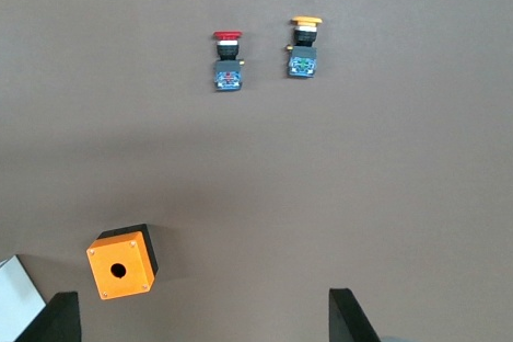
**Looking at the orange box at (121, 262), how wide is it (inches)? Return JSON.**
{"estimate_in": 3.2}

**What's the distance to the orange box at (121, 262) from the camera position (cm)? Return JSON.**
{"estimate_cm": 57.7}

